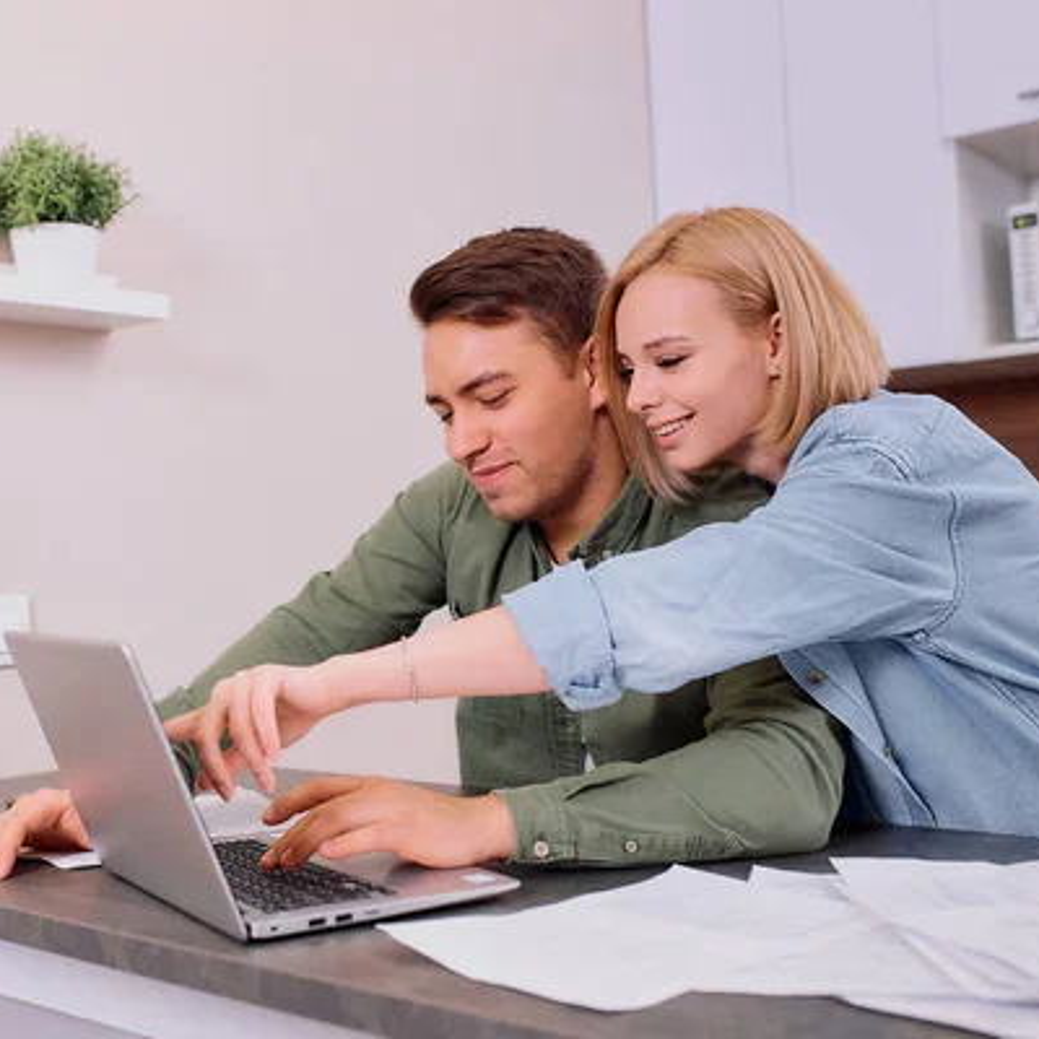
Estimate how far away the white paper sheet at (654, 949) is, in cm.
82.8
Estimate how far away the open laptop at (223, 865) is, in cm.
96.5
